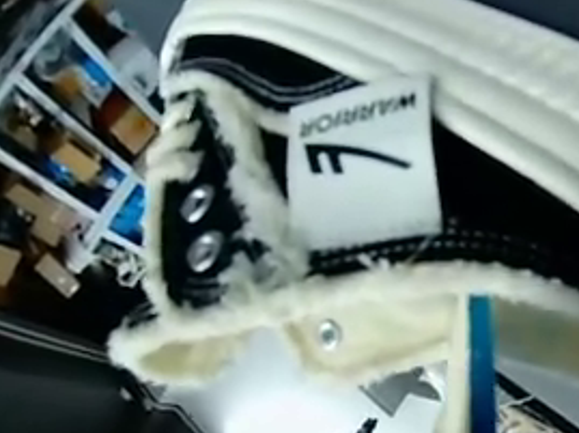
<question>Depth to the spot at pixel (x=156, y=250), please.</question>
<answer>12.2 centimetres.</answer>
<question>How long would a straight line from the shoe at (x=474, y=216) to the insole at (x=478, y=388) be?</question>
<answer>3.3 centimetres.</answer>
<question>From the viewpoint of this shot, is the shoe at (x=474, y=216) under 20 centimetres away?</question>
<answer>Yep.</answer>
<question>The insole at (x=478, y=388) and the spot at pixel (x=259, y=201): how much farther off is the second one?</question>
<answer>3.6 centimetres.</answer>
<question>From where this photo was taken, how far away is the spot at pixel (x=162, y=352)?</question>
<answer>15.8 centimetres.</answer>
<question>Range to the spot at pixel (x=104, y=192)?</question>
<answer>301.1 centimetres.</answer>
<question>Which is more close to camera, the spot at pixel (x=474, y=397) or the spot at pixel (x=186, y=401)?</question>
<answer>The spot at pixel (x=474, y=397).</answer>
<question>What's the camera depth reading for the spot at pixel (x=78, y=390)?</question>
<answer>376.1 centimetres.</answer>
